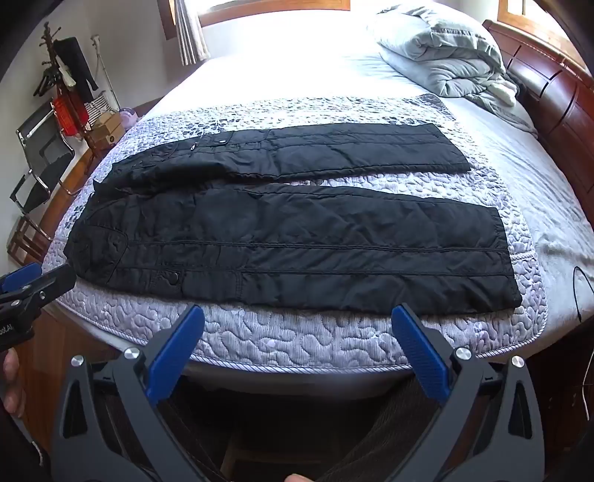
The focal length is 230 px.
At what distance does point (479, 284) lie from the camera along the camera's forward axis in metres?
0.246

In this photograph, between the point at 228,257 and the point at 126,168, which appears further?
the point at 126,168

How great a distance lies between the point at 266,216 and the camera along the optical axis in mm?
336

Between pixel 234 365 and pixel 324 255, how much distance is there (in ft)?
0.619

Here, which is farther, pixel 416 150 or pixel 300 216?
pixel 416 150

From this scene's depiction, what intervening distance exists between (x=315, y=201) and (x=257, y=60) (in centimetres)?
124.7

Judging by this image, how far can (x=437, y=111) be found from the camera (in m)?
0.574

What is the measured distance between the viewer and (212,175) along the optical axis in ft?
1.246

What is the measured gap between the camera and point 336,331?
0.271m

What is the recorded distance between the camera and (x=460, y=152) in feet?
1.375

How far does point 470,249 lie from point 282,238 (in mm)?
286

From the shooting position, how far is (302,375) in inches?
9.78

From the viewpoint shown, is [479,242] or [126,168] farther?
[126,168]

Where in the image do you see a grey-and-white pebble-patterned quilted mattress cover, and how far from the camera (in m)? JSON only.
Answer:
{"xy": [371, 340], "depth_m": 0.260}

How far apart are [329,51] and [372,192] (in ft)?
4.441

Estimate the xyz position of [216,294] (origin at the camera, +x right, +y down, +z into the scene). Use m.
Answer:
(-0.108, 0.067, 0.285)

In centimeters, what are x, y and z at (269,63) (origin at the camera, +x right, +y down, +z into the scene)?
(-15.9, -98.8, 95.5)

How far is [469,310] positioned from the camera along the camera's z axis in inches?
9.33
